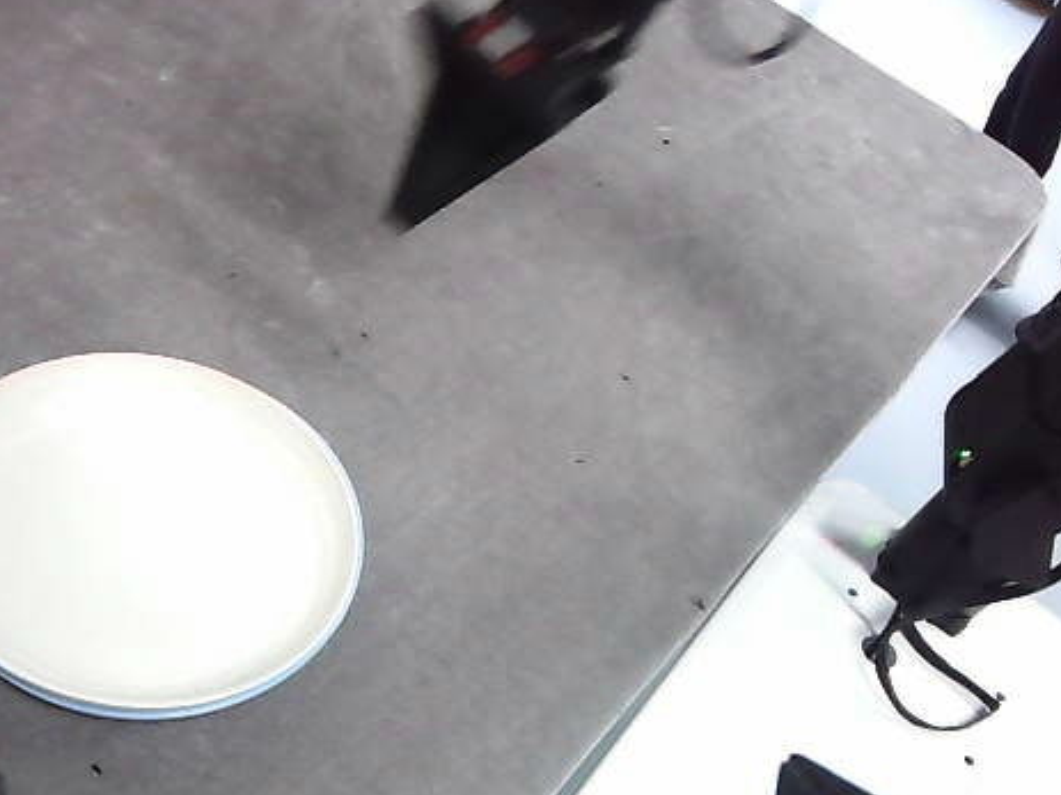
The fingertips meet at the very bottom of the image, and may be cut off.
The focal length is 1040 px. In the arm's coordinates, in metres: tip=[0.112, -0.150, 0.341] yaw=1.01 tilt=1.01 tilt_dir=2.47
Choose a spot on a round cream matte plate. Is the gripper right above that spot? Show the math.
Round cream matte plate: at (136, 532)
Spot straight below the gripper: below the picture
Error right in the picture: about -0.078 m
Error up in the picture: about 0.262 m
Picture right, in the arm's axes = (cos(yaw), sin(yaw)) = (cos(1.01), sin(1.01)) = (0.532, 0.847)
Picture up, in the arm's axes = (-sin(yaw), cos(yaw)) = (-0.847, 0.532)
Move = error right * picture right + error up * picture up = -0.078 * (0.532, 0.847) + 0.262 * (-0.847, 0.532) = (-0.263, 0.073) m
Goal = tip + move = (0.112, -0.150) + (-0.263, 0.073) = (-0.151, -0.077) m
Distance to move = sqrt((-0.263)^2 + 0.073^2) = 0.273 m
Lined up (within 0.02 m)? 0.273 >= 0.02, so no
